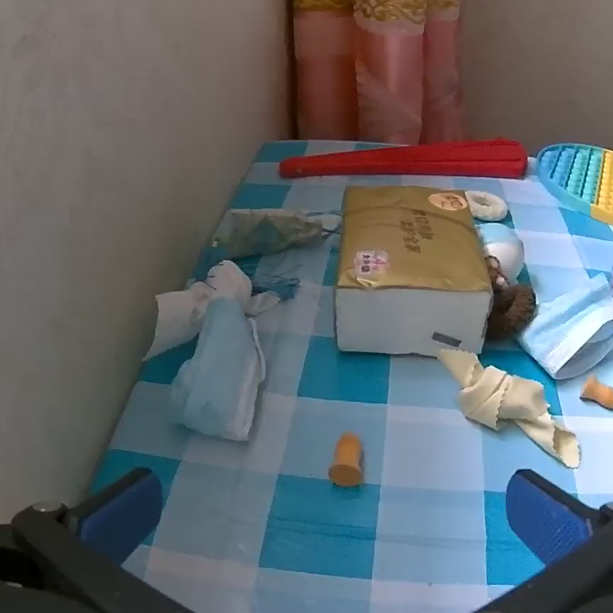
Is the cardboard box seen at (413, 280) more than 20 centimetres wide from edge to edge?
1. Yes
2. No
2. No
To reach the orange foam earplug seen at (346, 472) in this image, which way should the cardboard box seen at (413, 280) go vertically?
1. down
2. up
1. down
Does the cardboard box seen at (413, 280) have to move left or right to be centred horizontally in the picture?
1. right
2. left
2. left
